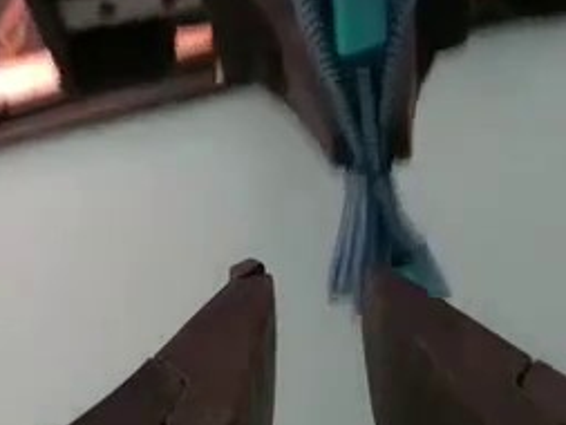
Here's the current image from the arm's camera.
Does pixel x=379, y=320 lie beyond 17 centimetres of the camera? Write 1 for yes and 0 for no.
0

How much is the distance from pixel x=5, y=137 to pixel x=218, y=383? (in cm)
around 76.4 centimetres

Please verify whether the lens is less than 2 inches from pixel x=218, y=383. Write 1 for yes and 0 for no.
0

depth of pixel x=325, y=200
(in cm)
around 56.7 centimetres

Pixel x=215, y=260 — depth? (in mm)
around 554 millimetres

